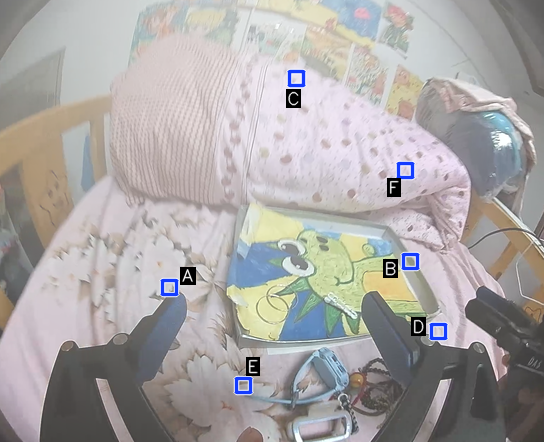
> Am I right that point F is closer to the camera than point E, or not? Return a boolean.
false
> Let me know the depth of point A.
about 25.5 cm
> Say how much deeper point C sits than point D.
about 13.4 cm
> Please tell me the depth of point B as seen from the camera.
about 37.8 cm
